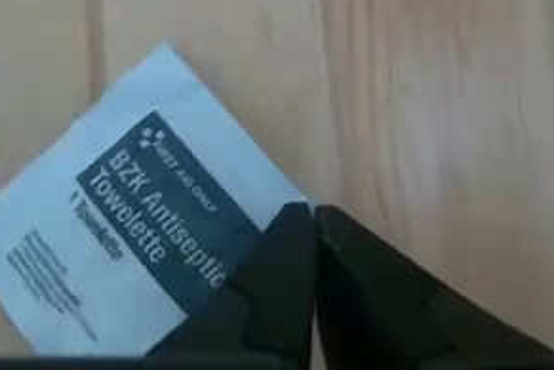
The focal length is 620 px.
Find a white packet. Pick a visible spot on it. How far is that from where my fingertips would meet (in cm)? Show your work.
Where the fingertips would meet: at (317, 231), depth ≈ 10.9 cm
White packet: at (103, 245), depth ≈ 10.9 cm
Ahead = object depth − fingertip depth = 10.9 − 10.9 = 0.0 cm
Right of the fingertips ≈ -3.8 cm
Down from the fingertips ≈ 0.3 cm
Total distance = √(ahead² + right² + down²) = √(0.0² + (-3.8)² + 0.3²) = 3.8 cm
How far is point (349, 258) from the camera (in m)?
0.083
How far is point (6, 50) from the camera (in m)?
0.120
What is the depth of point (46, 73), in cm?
11.9
